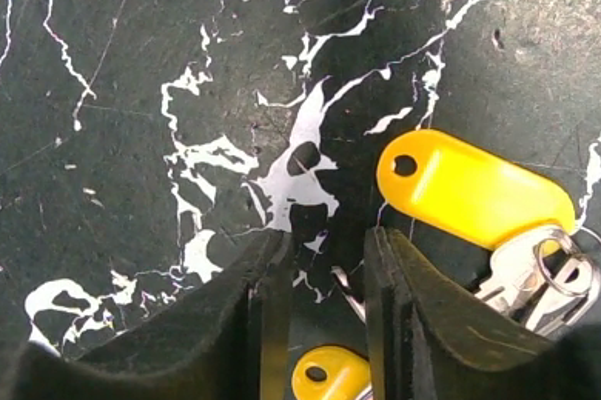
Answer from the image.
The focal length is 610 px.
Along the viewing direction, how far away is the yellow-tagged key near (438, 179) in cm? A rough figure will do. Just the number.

14

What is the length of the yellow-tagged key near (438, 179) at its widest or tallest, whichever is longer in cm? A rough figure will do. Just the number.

4

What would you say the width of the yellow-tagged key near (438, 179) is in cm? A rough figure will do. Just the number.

2

